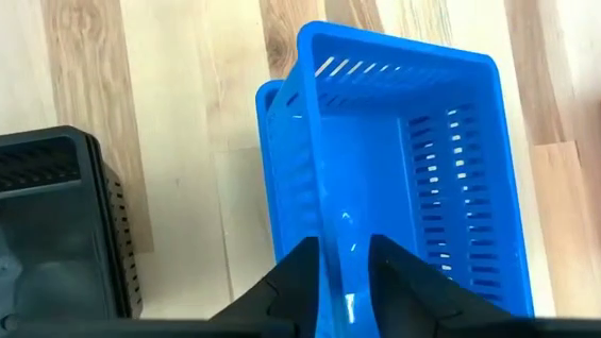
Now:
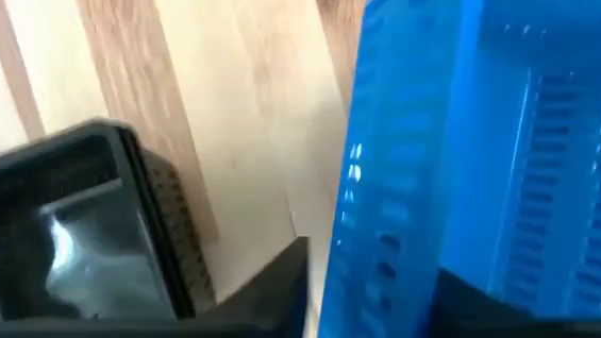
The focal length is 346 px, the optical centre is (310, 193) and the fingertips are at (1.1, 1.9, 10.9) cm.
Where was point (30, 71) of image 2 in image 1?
out of view
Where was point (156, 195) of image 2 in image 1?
[109, 200]
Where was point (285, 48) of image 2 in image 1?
[238, 92]
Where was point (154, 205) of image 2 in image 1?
[107, 210]
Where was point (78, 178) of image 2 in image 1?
[32, 174]
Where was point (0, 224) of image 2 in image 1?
out of view
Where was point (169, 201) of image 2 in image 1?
[115, 208]
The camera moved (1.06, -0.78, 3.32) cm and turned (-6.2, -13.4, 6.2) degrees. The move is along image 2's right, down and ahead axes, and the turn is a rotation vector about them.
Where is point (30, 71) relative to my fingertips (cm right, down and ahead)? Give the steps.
Same point in image 1: out of view, so can't triangulate
Depth by eye ≈ 20.7 cm
Right of the camera ≈ -17.0 cm
Down from the camera ≈ -7.4 cm
From the fingertips = (right, down, depth) - fingertips = (-17.0, -7.4, 20.7) - (1.1, 1.9, 10.9) = (-18.1, -9.3, 9.8) cm
Is that point where the fingertips would close? no
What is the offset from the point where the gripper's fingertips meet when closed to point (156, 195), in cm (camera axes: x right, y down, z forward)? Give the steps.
Same point in image 1: (109, 200)
Lens distortion: small
Corrected for the turn = (109, 200) rotated by (6.2, 13.4, -6.2) degrees = (205, 179)
Shift in x = 205 - 156 = 49 px
Pixels from centre = 205 - 310 = -105 px
Depth = (focal length · move right - pixels from centre · move ahead) / shift = (346 · 1.06 - (-105) · 3.32) / 49 = (366.76 - (-348.6)) / 49 = 715.36 / 49 = 14.6 cm
Right of the camera = (x - centre x) · depth / focal length = (156 - 310) · 14.6 / 346 = -6.5 cm
Down from the camera = (y - centre y) · depth / focal length = (195 - 193) · 14.6 / 346 = 0.1 cm
From the fingertips = (right, down, depth) - fingertips = (-6.5, 0.1, 14.6) - (1.1, 1.9, 10.9) = (-7.6, -1.8, 3.7) cm
Is that point where the fingertips would close? no
